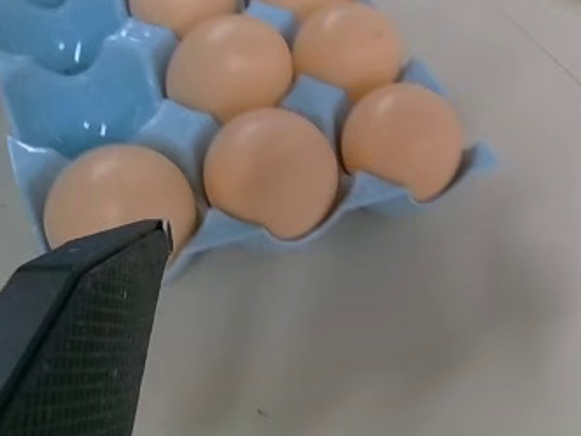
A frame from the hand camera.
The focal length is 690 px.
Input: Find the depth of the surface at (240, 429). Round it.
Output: About 0.19 metres
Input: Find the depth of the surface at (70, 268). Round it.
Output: About 0.08 metres
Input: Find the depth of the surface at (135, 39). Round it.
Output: About 0.25 metres
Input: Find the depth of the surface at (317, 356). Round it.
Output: About 0.21 metres
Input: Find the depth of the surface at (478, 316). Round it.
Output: About 0.22 metres
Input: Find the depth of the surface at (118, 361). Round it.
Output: About 0.09 metres
